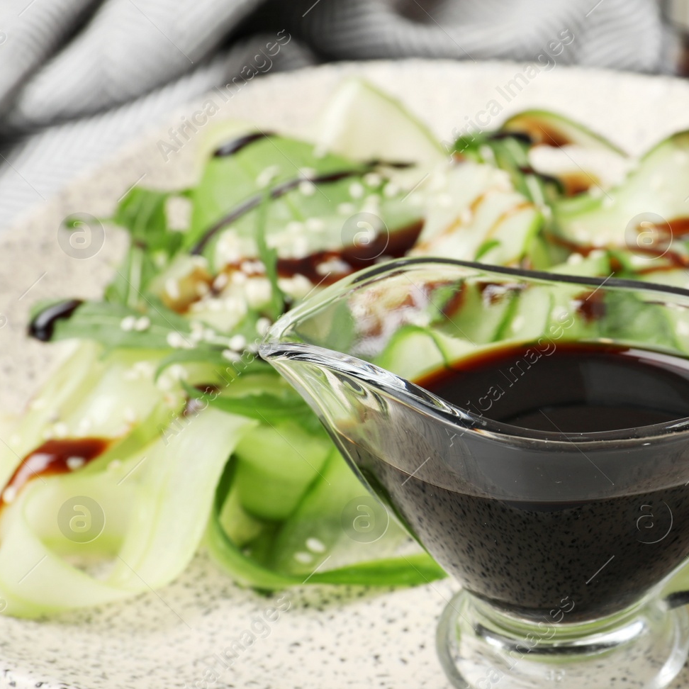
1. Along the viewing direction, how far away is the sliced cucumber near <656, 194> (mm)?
418
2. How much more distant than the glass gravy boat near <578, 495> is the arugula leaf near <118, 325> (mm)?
85
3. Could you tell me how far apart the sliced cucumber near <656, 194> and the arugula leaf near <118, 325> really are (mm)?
131
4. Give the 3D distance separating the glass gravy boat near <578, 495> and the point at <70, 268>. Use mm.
217
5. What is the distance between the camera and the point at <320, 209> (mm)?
420
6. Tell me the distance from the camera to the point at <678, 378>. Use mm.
329
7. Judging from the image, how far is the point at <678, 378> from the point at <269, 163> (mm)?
154
